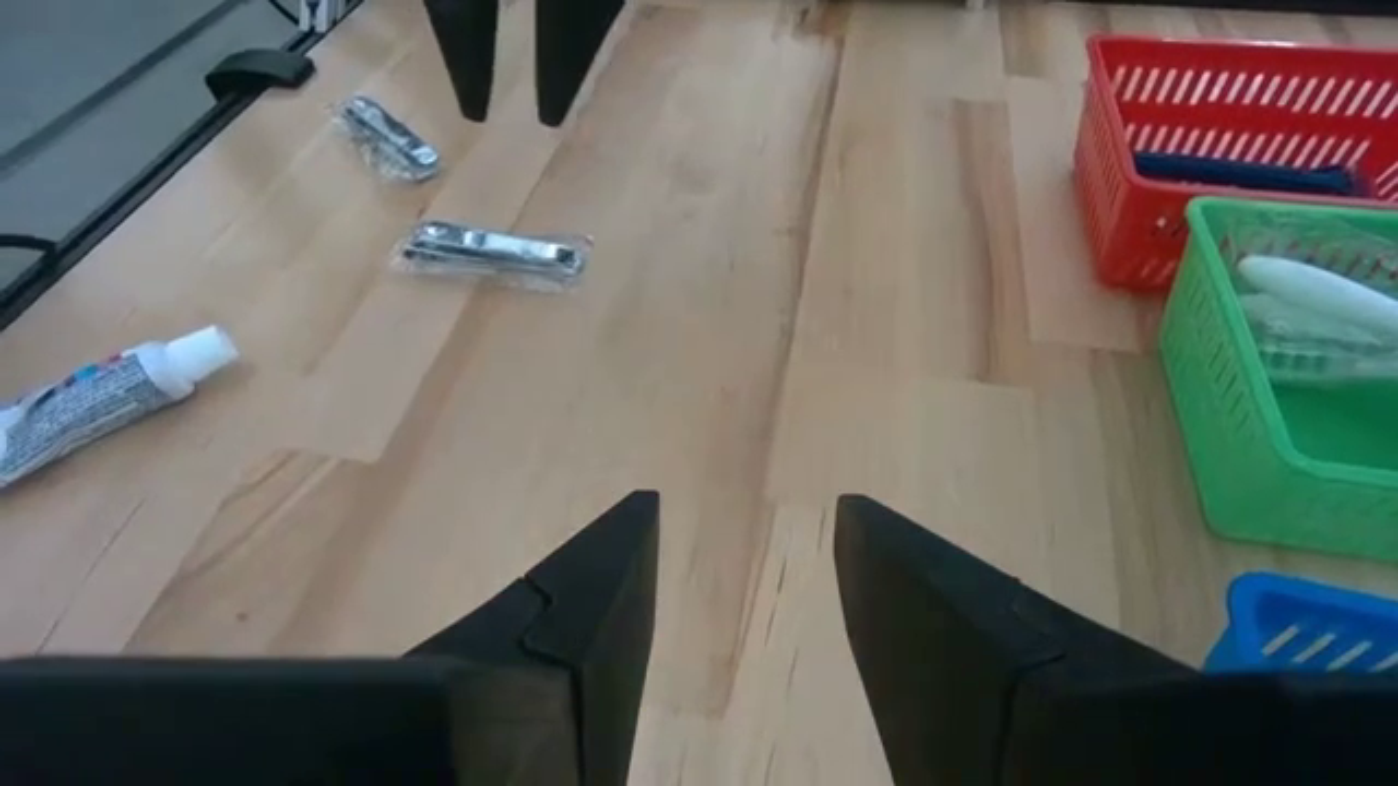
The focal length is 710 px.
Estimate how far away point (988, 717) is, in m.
0.062
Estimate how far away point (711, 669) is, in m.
0.205
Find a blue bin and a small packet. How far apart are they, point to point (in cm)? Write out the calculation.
Blue bin: pixel (1307, 625), depth: about 15.9 cm
Small packet: pixel (448, 249), depth: about 31.3 cm
Gap across the image: about 27.4 cm
Depth gap = 31.3 - 15.9 = 15.4 cm
Straight-line distance = sqrt(gap across the image^2 + depth gap^2) = sqrt(27.4^2 + 15.4^2) = 31.4 cm
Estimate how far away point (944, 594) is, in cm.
7.1
